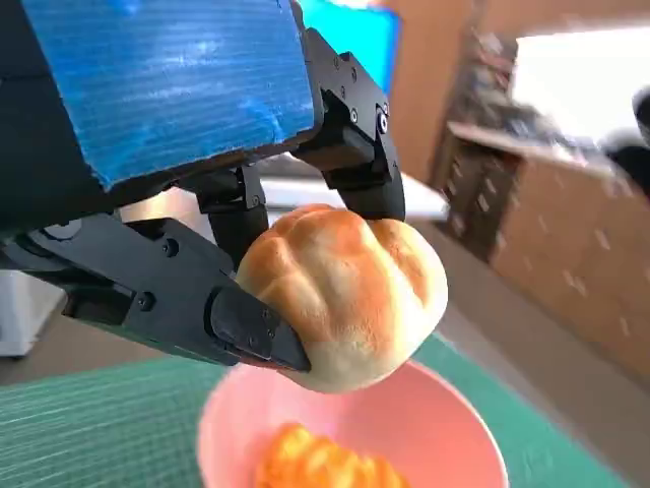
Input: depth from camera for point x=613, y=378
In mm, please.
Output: approximately 1740 millimetres
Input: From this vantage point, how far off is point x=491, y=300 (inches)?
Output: approximately 89.5 inches
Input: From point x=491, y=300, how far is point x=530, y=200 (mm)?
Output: approximately 637 millimetres
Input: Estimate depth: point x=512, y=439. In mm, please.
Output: approximately 406 millimetres
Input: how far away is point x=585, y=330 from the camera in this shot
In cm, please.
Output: approximately 198.6 centimetres
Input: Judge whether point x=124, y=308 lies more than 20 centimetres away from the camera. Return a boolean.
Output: false
